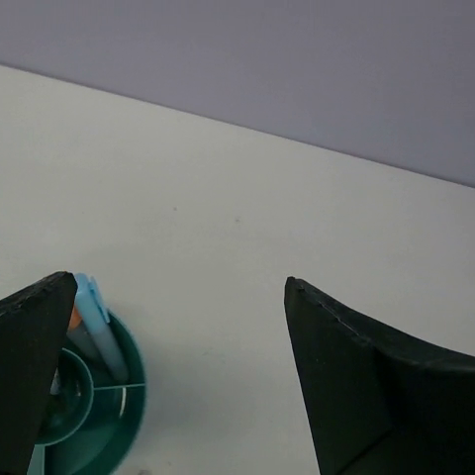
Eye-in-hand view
From the fingertips, how far forward (along the gripper axis) is the blue marker near (x=88, y=301)?
About 6.0 cm

Which way must you shift to be aligned with the blue marker near (x=88, y=301): left or right?
Left

In which direction and by how much should the end effector translate sideways to align with the teal organizer near (x=92, y=447)?
Left by 7.9 cm

